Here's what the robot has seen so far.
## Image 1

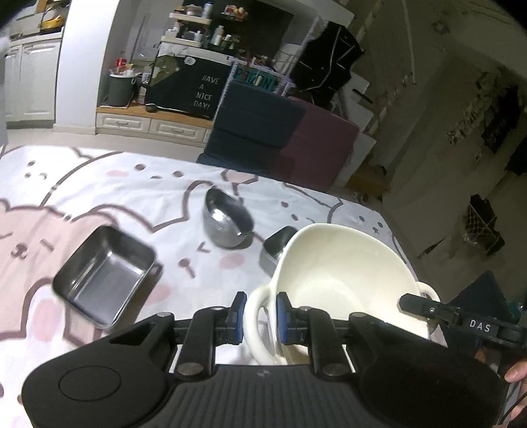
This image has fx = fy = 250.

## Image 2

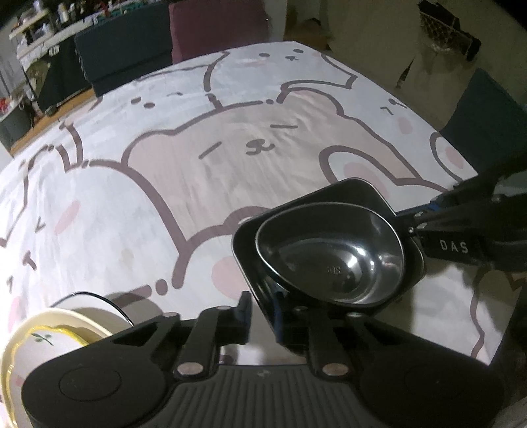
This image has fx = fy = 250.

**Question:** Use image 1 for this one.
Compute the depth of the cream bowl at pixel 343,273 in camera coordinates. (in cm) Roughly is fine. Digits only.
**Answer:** 22

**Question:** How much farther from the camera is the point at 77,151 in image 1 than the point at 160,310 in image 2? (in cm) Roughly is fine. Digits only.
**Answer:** 23

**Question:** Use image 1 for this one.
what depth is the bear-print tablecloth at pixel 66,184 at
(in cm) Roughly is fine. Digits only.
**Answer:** 36

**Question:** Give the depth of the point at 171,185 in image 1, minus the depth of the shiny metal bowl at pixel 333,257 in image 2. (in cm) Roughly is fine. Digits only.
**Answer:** 29

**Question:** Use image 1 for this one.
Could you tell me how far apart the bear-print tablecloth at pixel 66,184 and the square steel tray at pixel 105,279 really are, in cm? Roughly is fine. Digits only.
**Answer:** 24

